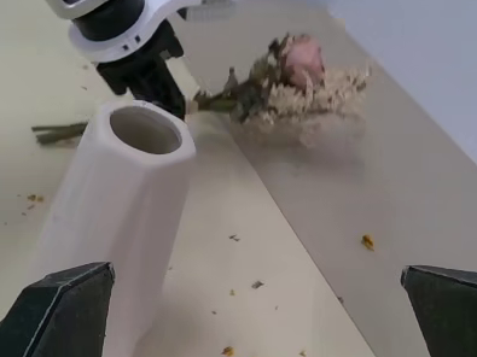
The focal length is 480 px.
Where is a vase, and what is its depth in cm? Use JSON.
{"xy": [117, 205], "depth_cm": 19.1}
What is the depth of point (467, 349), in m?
0.081
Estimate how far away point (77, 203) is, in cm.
19.9
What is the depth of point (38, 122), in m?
0.383
